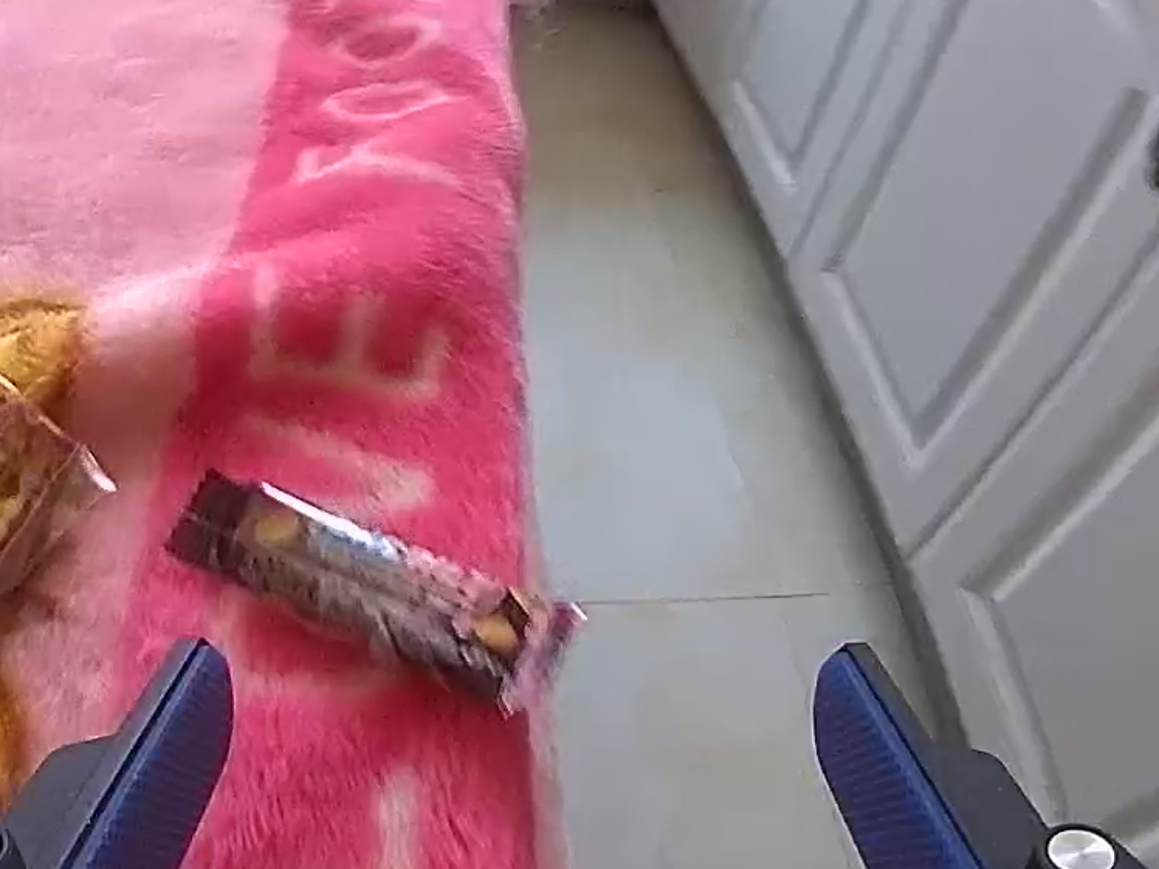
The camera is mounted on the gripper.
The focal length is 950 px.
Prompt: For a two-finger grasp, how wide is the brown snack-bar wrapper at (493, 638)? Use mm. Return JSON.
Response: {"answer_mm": 22}

